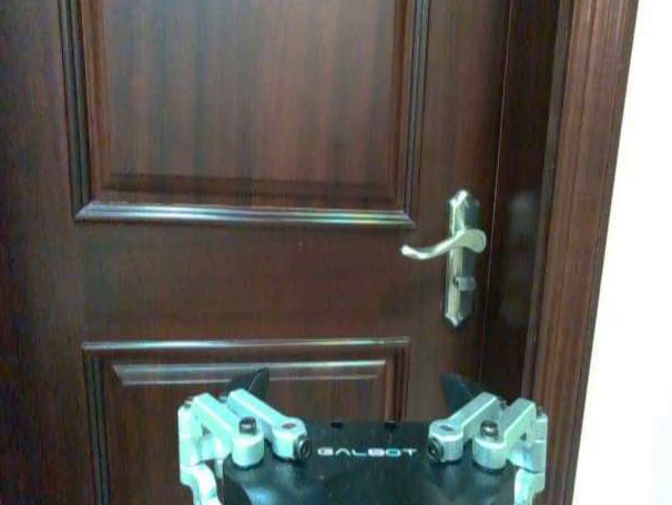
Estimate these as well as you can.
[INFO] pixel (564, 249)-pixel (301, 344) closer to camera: Pixel (564, 249)
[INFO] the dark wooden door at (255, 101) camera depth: 0.48m
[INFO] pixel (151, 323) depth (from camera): 0.50m
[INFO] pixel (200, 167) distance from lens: 0.48m
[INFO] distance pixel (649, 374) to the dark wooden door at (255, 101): 0.61m
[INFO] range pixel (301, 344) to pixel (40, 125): 0.39m
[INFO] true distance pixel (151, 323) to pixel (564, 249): 0.54m
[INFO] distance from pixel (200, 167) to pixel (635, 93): 0.56m
